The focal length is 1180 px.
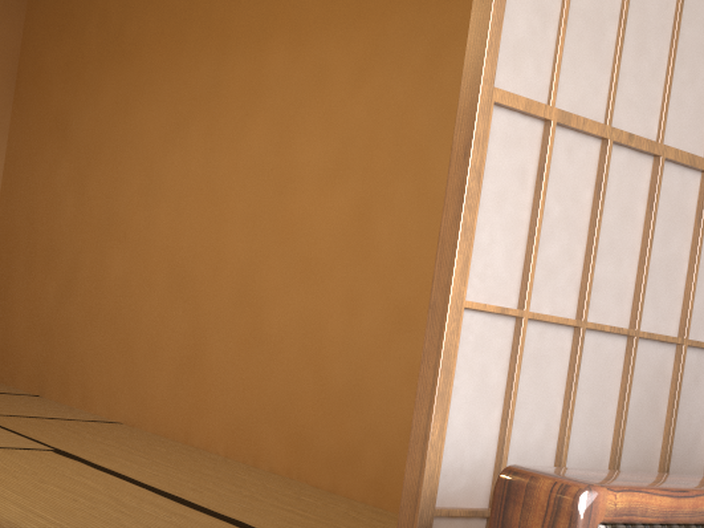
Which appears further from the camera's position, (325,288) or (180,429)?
(180,429)

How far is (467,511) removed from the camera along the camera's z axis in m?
1.68

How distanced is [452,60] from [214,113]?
1.57 metres

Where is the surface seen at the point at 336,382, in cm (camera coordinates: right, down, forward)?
(-6, 47, 459)

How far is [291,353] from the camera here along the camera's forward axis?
15.9 feet

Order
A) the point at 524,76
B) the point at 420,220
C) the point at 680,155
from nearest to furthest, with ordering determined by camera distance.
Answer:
the point at 680,155
the point at 524,76
the point at 420,220

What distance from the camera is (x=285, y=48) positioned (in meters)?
5.17

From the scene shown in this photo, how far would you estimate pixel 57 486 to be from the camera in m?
3.73

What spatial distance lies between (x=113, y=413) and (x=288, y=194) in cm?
167

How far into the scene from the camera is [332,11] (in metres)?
4.95

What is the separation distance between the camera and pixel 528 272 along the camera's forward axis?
1.74m

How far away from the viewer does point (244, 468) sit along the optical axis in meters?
4.81

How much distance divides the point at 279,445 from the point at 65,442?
2.91 feet

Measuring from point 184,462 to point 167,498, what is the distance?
0.92 m

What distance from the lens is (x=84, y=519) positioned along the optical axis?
325cm

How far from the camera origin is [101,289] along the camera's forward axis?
616 cm

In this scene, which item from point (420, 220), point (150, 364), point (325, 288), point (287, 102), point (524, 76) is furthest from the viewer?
point (150, 364)

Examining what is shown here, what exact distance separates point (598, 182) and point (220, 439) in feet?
11.7

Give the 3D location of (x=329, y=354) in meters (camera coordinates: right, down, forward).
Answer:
(-0.09, 0.36, 4.65)

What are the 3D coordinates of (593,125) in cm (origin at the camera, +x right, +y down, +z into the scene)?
(36, -21, 180)

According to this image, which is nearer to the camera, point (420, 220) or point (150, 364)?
point (420, 220)

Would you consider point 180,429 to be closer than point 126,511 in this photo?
No

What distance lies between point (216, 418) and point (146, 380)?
2.15 feet
